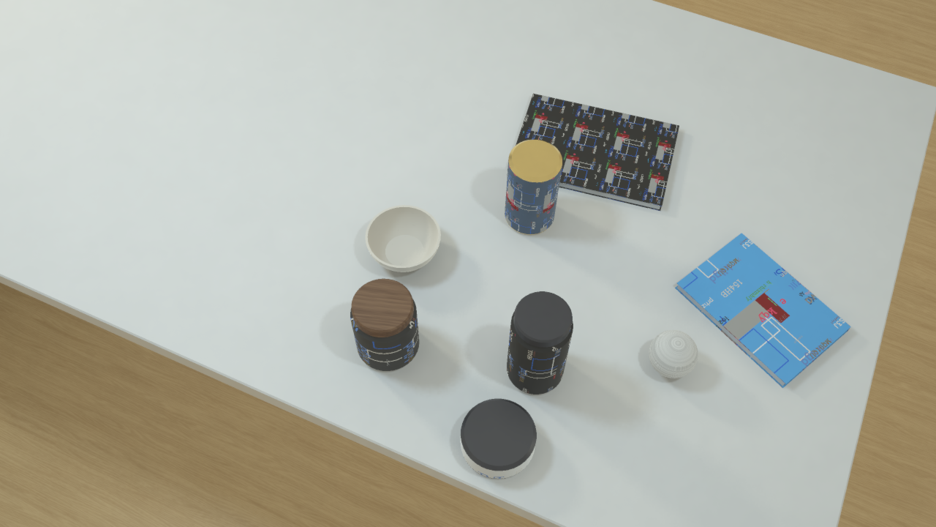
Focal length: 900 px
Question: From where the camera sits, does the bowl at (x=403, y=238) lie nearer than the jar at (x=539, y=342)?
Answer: No.

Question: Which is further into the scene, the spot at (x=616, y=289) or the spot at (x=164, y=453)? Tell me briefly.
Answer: The spot at (x=164, y=453), I'd say.

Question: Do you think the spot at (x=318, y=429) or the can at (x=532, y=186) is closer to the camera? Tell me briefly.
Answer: That's the can at (x=532, y=186).

